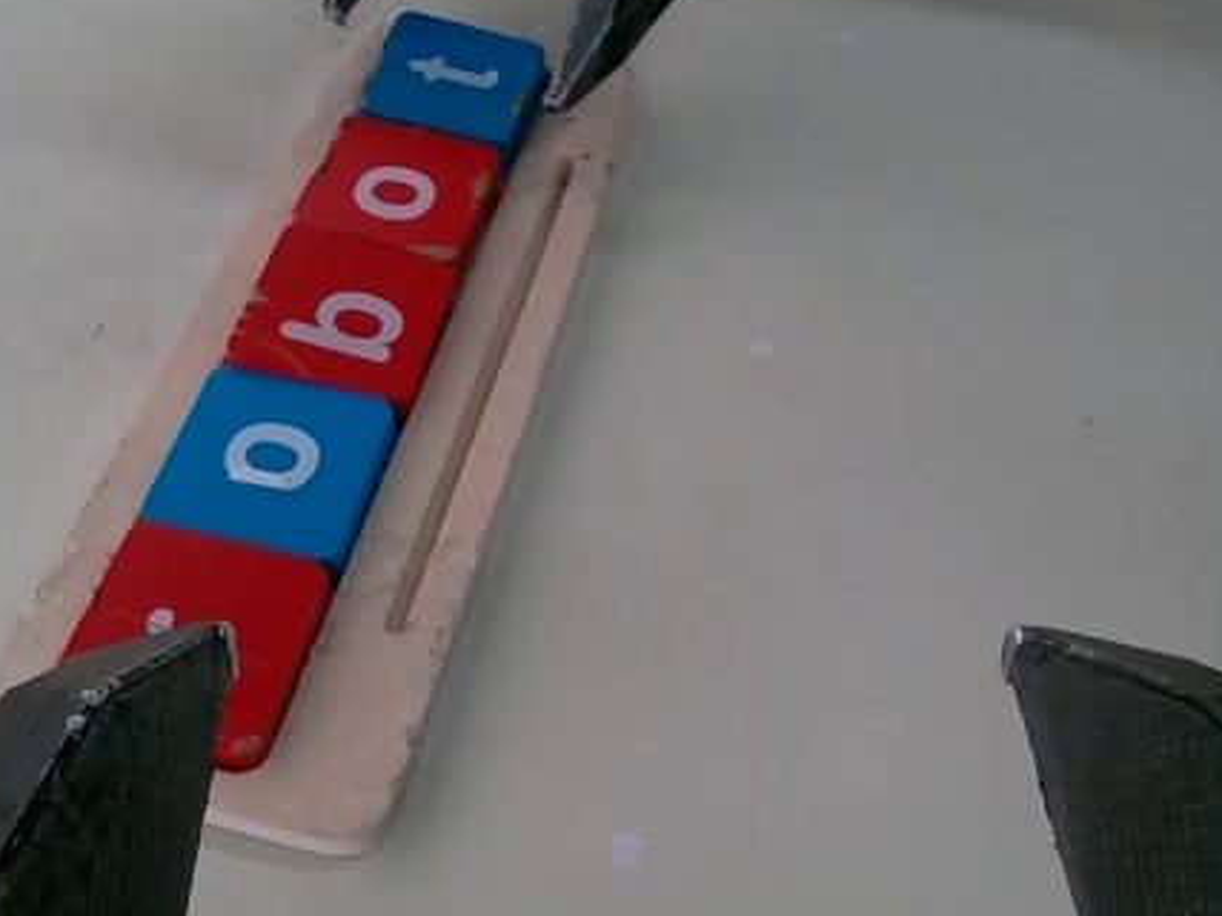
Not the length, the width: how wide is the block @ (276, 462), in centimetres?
3.3 cm.
